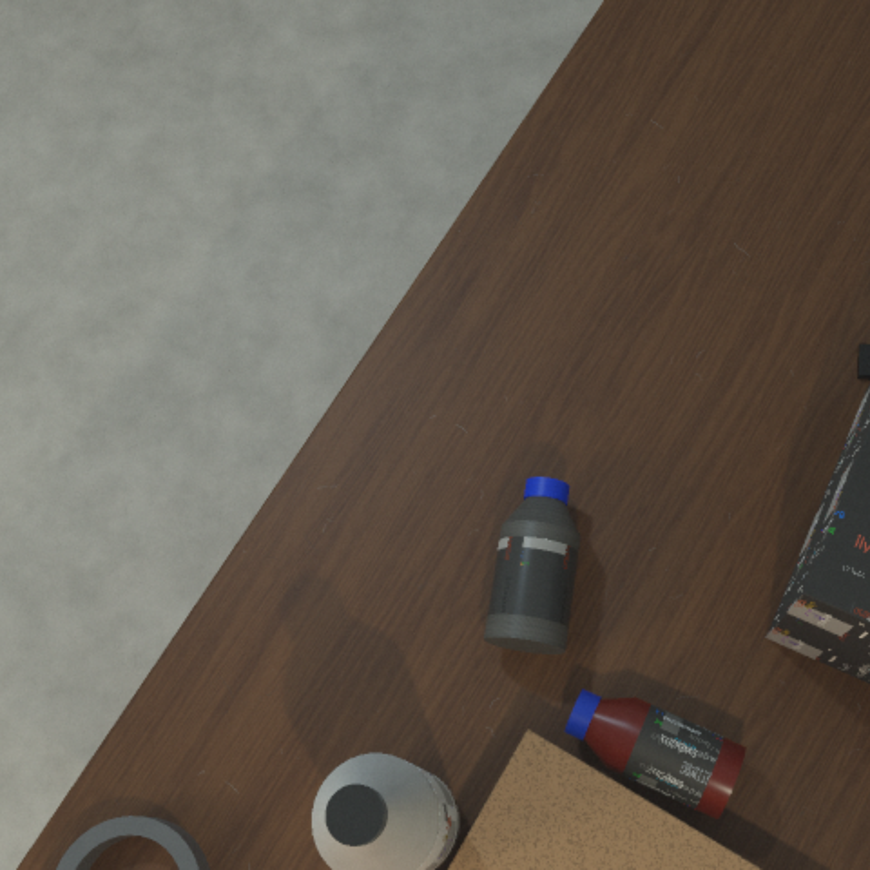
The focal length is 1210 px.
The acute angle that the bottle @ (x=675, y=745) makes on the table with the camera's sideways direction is 26°.
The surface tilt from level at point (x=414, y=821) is 61°.
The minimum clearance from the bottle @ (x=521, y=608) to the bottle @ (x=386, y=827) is 9.1 centimeters.
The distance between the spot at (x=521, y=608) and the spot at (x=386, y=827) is 18.9 centimeters.
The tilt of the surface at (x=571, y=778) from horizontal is 0°.
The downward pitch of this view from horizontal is 70°.
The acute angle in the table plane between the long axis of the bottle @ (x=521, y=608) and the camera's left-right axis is 80°.
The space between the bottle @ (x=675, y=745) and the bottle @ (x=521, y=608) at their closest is 2.6 centimeters.
